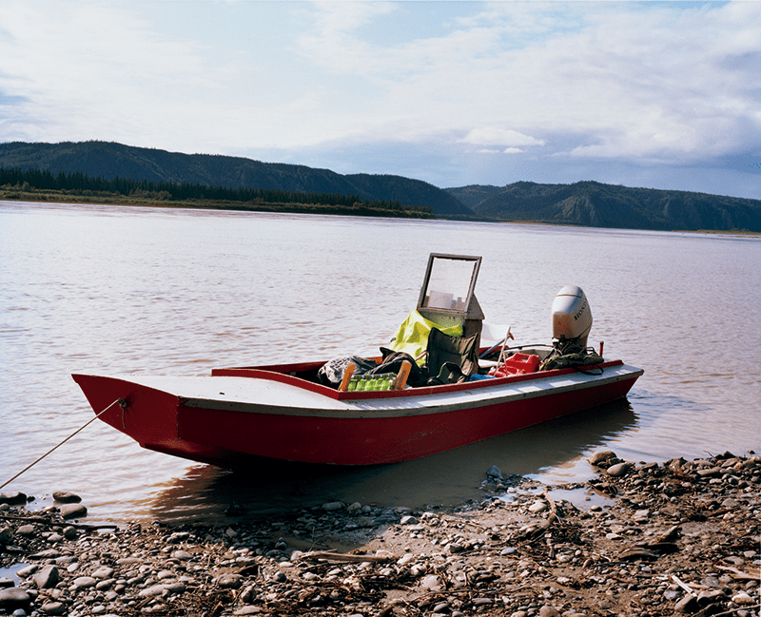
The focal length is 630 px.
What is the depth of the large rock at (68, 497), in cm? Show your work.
Opposite edges: (52, 498), (79, 496)
Actual span ≈ 26.0 cm
Span in pixels = √((79 - 52)² + (498 - 496)²) = 27 px
Depth = focal length · actual span / span in pixels = 630 · 26.0 / 27 = 606.7 cm
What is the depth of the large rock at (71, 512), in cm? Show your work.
Opposite edges: (59, 512), (86, 508)
Actual span ≈ 24.9 cm
Span in pixels = √((86 - 59)² + (512 - 508)²) = 27 px
Depth = focal length · actual span / span in pixels = 630 · 24.9 / 27 = 581.0 cm
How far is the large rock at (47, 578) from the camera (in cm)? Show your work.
Opposite edges: (33, 577), (59, 577)
Actual span ≈ 19.3 cm
Span in pixels = 59 - 33 = 26 px
Depth = focal length · actual span / span in pixels = 630 · 19.3 / 26 = 467.7 cm
